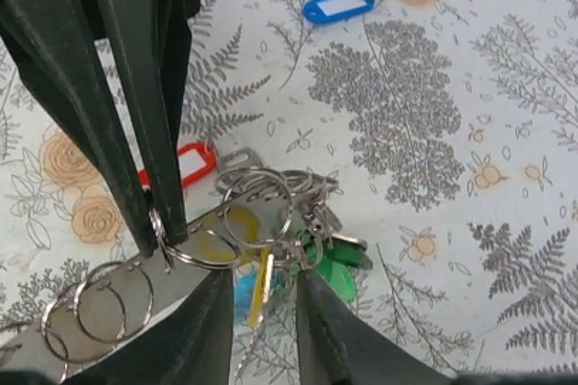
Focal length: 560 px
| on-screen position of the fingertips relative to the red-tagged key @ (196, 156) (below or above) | below |
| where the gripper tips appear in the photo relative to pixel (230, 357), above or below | above |
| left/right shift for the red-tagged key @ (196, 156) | 3.7 cm to the left |
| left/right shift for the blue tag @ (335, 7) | 4.3 cm to the right |
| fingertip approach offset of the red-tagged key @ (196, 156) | 13.5 cm |
